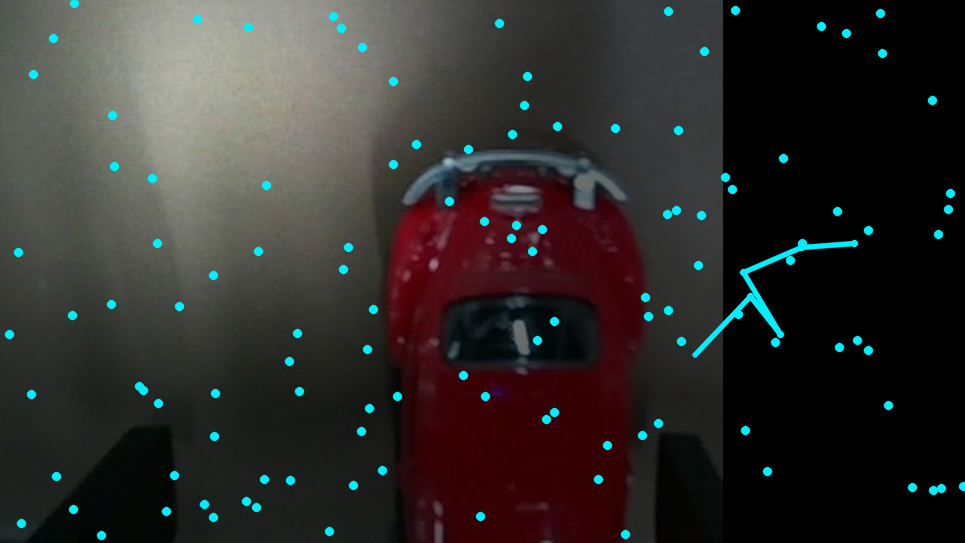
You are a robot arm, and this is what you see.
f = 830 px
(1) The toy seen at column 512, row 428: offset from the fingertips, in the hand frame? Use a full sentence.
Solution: Measured from the fingertips in the gripper frame, the toy seen at column 512, row 428 lies 0.6 inches right, 0.9 inches up and 1.4 inches back.
